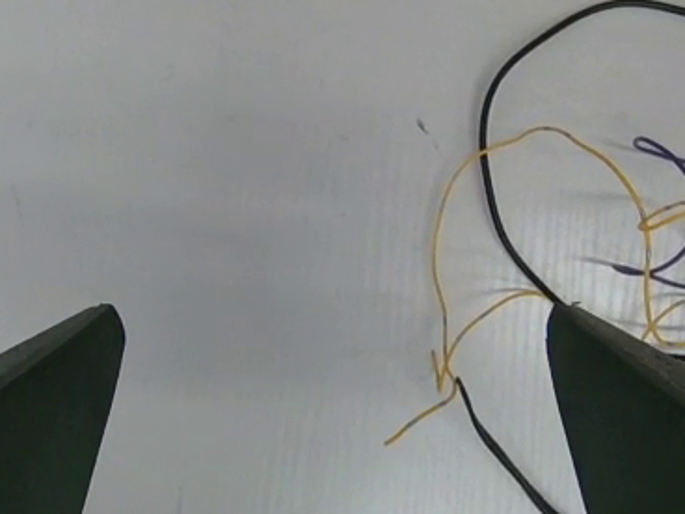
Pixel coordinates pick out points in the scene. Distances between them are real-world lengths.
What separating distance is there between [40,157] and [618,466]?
0.295m

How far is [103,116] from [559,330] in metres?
0.250

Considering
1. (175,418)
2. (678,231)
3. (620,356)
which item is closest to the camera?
(620,356)

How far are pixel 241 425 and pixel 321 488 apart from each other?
0.045 meters

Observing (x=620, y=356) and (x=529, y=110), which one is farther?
(x=529, y=110)

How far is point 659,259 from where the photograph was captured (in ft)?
1.009

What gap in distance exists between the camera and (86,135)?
32.9 centimetres

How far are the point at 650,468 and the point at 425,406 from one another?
21.9 cm

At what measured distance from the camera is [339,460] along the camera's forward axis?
0.322 meters

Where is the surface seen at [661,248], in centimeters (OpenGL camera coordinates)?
(13.2, 0.3, -30.7)

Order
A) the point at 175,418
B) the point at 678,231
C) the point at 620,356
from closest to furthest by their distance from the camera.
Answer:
1. the point at 620,356
2. the point at 678,231
3. the point at 175,418

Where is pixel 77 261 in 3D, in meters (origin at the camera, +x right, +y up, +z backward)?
(-0.124, -0.003, -0.331)

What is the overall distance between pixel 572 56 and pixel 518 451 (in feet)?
0.556

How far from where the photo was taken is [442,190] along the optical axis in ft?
1.033

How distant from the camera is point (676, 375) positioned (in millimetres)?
104

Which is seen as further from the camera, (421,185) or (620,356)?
(421,185)

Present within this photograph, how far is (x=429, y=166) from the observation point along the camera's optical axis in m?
0.315

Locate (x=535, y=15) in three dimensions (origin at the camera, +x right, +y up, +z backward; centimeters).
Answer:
(8.0, 10.2, -31.0)

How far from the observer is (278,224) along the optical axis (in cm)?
32.2

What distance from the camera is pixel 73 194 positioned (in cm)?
33.0

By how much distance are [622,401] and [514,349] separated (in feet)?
0.671

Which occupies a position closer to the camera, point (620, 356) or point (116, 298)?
point (620, 356)

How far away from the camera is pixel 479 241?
0.314 meters
